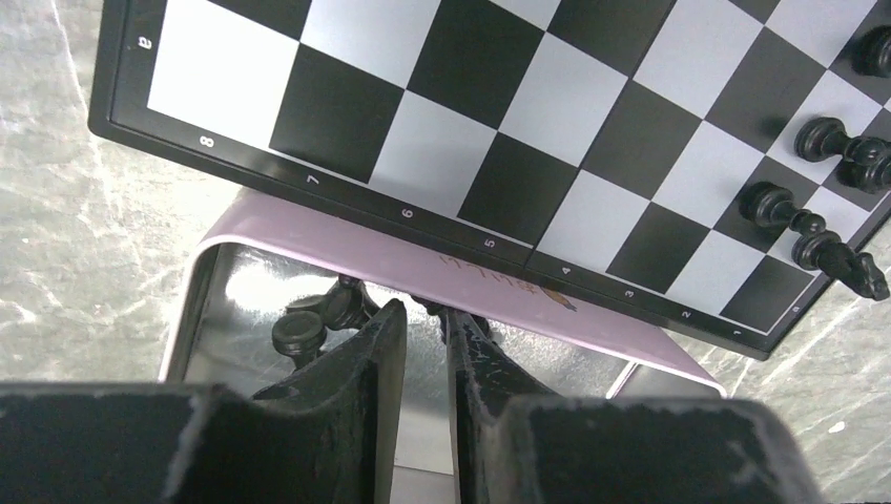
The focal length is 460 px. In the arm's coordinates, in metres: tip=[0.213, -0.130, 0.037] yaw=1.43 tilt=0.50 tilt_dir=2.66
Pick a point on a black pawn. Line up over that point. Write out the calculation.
Black pawn: pixel (824, 142)
Spot straight below the gripper: (419, 283)
Error right in the image ≈ 0.142 m
Error up in the image ≈ 0.050 m
Image right, in the arm's axes = (cos(yaw), sin(yaw)) = (cos(1.43), sin(1.43)) = (0.140, 0.990)
Image up, in the arm's axes = (-sin(yaw), cos(yaw)) = (-0.990, 0.140)
Move = error right × image right + error up × image up = 0.142 × (0.140, 0.990) + 0.050 × (-0.990, 0.140) = (-0.030, 0.148) m
Goal = tip + move = (0.213, -0.130) + (-0.030, 0.148) = (0.183, 0.018) m
Distance to move = √((-0.030)² + 0.148²) = 0.151 m
Already lined up (within 0.02 m)? 0.151 ≥ 0.02, so no
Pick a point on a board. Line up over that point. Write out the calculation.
Board: pixel (539, 133)
Spot straight below the gripper: (419, 283)
Error right in the image ≈ 0.040 m
Error up in the image ≈ 0.053 m
Image right, in the arm's axes = (cos(yaw), sin(yaw)) = (cos(1.43), sin(1.43)) = (0.140, 0.990)
Image up, in the arm's axes = (-sin(yaw), cos(yaw)) = (-0.990, 0.140)
Move = error right × image right + error up × image up = 0.040 × (0.140, 0.990) + 0.053 × (-0.990, 0.140) = (-0.047, 0.047) m
Goal = tip + move = (0.213, -0.130) + (-0.047, 0.047) = (0.166, -0.083) m
Distance to move = √((-0.047)² + 0.047²) = 0.066 m
Already lined up (within 0.02 m)? 0.066 ≥ 0.02, so no
